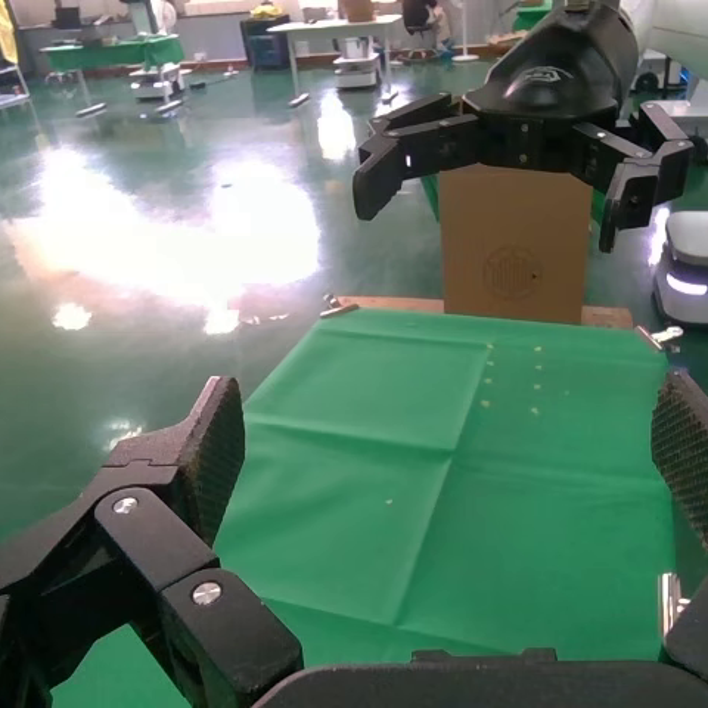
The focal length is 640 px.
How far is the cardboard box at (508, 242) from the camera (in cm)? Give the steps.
Physical size ≈ 34.4 cm
Endpoints: (442, 237), (587, 250)
Apparent size = √((587 − 442)² + (250 − 237)²) = 146 px
Depth = focal length × physical size / apparent size = 640 × 34.4 / 146 = 150.8 cm
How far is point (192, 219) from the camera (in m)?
3.064
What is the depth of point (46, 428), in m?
1.826
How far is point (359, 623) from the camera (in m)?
0.601
